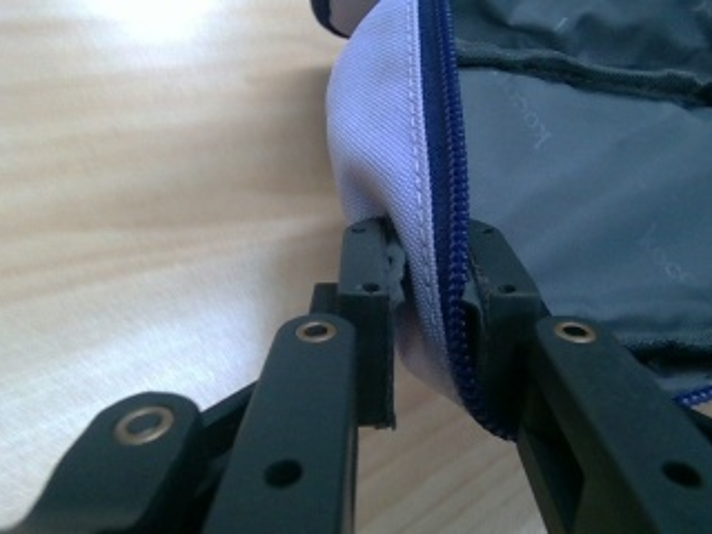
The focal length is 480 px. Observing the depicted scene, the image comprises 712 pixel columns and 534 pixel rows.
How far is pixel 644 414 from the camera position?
2.20 inches

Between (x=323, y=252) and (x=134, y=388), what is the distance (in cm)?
8.0

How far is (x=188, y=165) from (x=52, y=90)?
0.059 metres

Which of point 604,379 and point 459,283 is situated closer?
point 604,379

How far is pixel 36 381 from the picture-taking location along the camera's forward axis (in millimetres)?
146

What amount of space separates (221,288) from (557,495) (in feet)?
0.439

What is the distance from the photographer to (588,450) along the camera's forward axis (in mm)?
56

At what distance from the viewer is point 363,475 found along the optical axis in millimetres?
157

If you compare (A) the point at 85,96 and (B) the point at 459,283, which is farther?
(A) the point at 85,96

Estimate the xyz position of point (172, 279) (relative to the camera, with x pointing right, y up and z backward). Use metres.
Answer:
(-0.063, -0.004, -0.171)

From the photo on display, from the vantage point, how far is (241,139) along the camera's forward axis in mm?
206

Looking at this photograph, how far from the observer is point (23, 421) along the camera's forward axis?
141mm

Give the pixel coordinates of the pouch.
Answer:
[628,201]

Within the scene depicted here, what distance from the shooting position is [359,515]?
0.151 metres

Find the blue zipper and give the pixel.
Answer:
(448, 167)

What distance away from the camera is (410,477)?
0.160 meters

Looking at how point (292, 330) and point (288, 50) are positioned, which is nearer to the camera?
point (292, 330)

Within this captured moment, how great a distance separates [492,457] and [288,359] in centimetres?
13.0

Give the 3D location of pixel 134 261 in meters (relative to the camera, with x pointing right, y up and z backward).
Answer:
(-0.076, 0.002, -0.170)
